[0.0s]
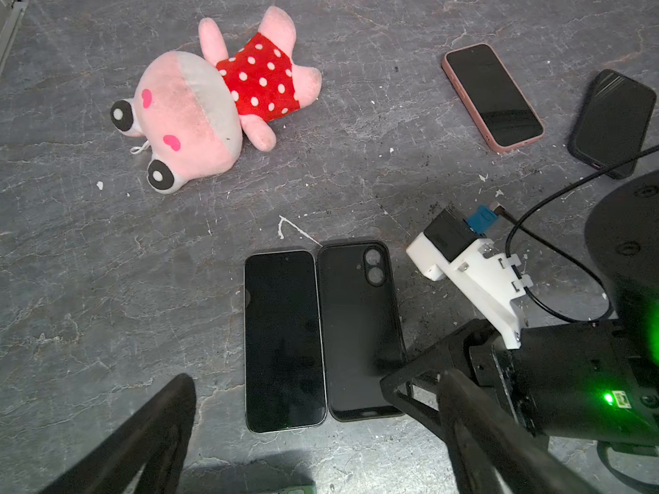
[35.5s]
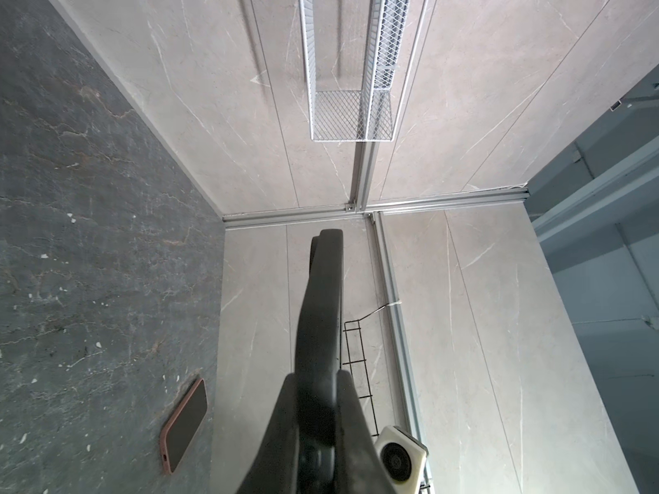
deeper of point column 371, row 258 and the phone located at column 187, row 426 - point column 371, row 258
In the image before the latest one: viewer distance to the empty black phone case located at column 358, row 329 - 27.2 cm
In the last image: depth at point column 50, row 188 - 28.3 cm
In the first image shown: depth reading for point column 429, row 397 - 25.4 cm
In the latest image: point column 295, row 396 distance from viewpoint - 7.3 cm
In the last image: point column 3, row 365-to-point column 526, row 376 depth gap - 49.5 cm
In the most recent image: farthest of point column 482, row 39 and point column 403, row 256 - point column 403, row 256
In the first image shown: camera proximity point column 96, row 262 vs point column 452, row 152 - point column 96, row 262
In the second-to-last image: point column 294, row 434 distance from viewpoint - 24.3 cm
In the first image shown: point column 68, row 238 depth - 27.2 cm
